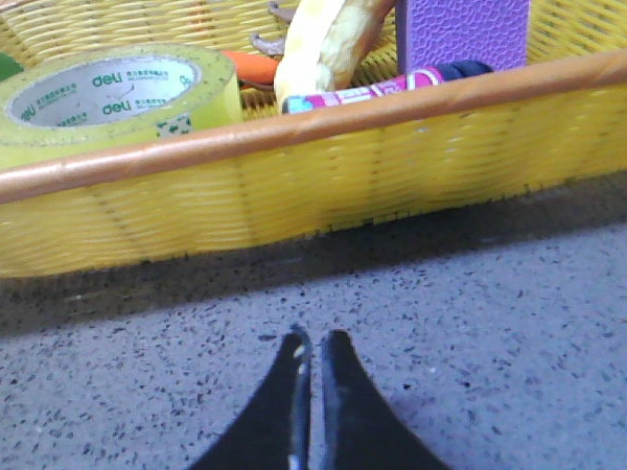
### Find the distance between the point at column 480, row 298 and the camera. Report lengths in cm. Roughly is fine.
Approximately 18 cm.

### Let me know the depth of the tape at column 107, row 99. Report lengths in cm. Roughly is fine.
Its depth is about 26 cm.

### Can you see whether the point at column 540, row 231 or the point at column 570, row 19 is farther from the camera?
It would be the point at column 570, row 19.

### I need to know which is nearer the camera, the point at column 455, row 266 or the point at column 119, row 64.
Should be the point at column 455, row 266.

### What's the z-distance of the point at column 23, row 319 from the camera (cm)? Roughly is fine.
That's 19 cm.

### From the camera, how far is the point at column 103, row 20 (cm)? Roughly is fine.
37 cm.

